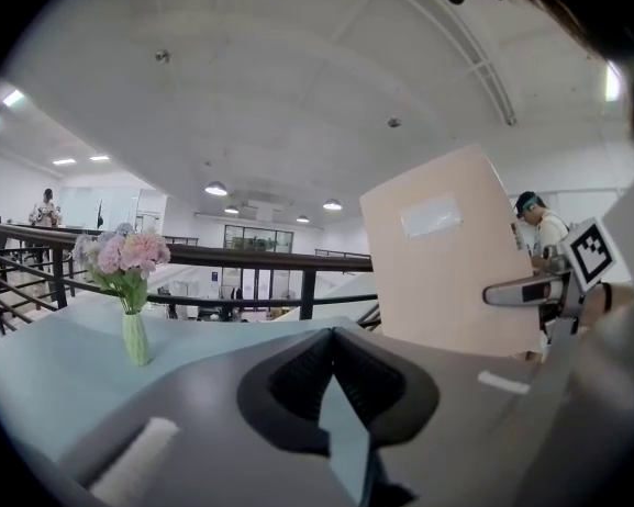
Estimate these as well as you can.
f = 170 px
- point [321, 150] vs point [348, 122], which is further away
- point [321, 150]
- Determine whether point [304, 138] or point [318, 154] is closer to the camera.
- point [304, 138]
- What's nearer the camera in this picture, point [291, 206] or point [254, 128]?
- point [254, 128]
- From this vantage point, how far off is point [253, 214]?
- 19.8 ft
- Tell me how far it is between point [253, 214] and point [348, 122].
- 15.4 ft
